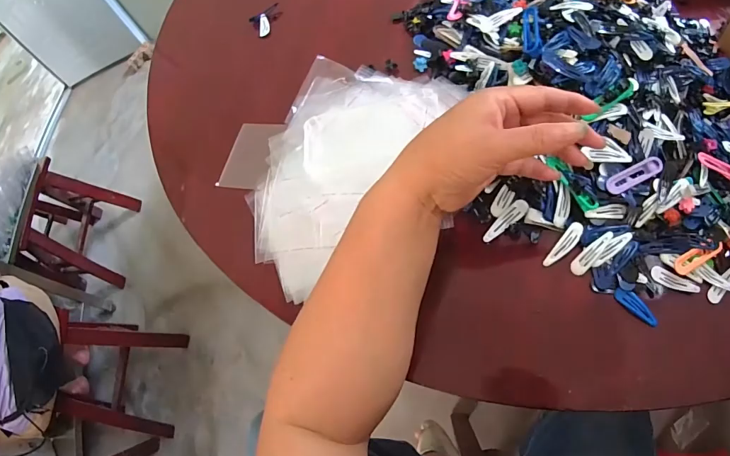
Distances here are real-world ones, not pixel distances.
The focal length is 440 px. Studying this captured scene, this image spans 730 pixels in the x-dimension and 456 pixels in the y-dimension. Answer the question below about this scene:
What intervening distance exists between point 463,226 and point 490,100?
12.7 cm

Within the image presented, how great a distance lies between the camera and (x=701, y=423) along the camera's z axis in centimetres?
84.1

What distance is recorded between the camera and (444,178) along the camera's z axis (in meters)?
0.28

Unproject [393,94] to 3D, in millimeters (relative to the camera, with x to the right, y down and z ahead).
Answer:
(23, -135, 428)

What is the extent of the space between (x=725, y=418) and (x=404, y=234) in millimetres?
1216

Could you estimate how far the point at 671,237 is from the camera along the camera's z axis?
0.31m

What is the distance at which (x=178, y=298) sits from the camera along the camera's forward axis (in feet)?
4.83

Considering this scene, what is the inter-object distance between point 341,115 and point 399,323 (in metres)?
0.23

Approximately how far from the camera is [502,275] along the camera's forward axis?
0.35 meters

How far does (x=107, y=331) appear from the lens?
123.7cm

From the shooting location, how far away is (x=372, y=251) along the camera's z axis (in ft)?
0.96

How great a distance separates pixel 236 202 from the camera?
444mm

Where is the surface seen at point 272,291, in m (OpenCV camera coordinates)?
(-0.086, 0.055, 0.392)

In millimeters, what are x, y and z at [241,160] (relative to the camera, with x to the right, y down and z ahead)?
(-137, -76, 463)

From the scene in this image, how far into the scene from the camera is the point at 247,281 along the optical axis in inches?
16.00
